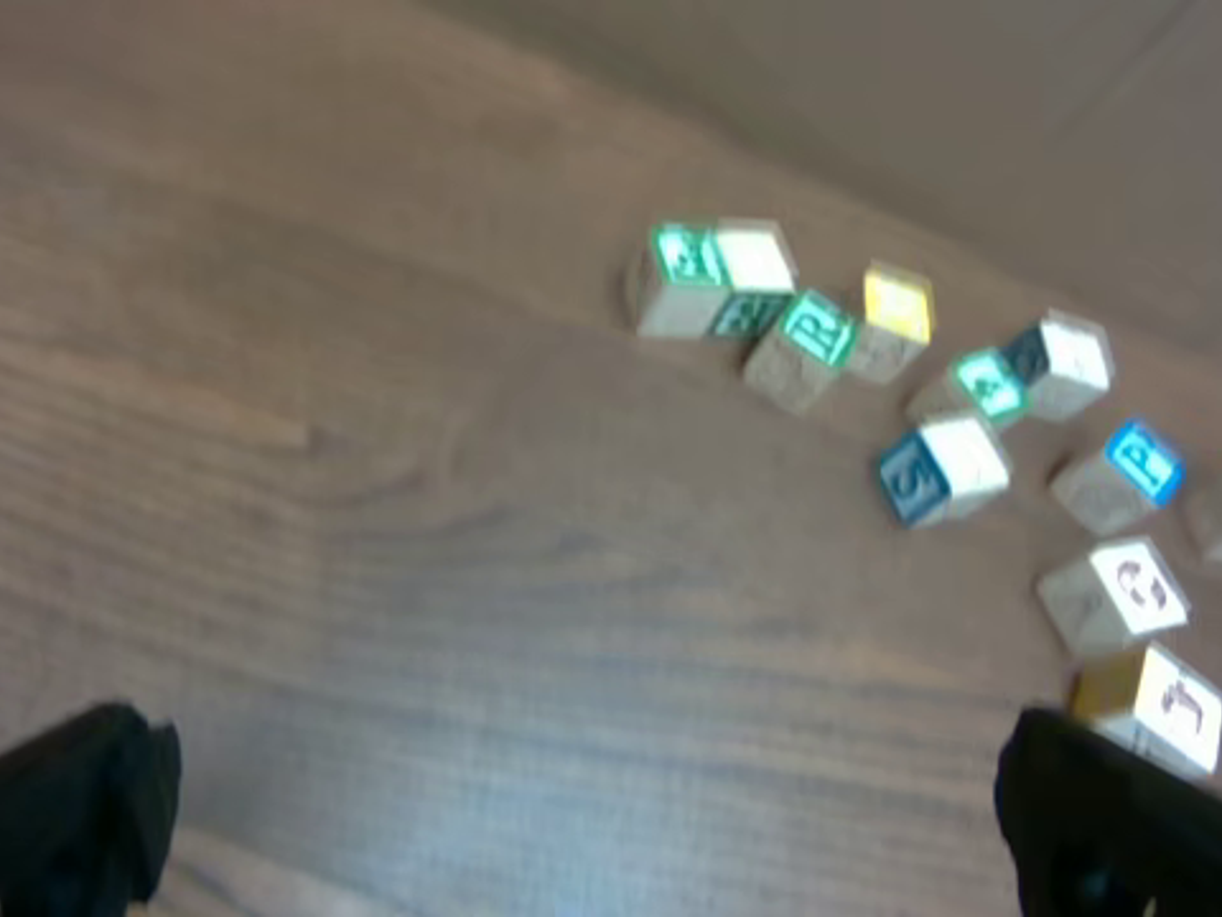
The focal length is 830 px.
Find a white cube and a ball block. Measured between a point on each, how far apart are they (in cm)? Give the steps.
White cube: at (1111, 597), depth ≈ 30.0 cm
Ball block: at (1146, 701), depth ≈ 27.6 cm
Gap across the image ≈ 3.2 cm
Depth gap = 30.0 - 27.6 = 2.4 cm
Straight-line distance = √(gap across the image² + depth gap²) = √(3.2² + 2.4²) = 4.0 cm
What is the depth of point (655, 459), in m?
0.309
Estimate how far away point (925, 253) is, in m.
0.427
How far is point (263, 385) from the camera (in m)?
0.278
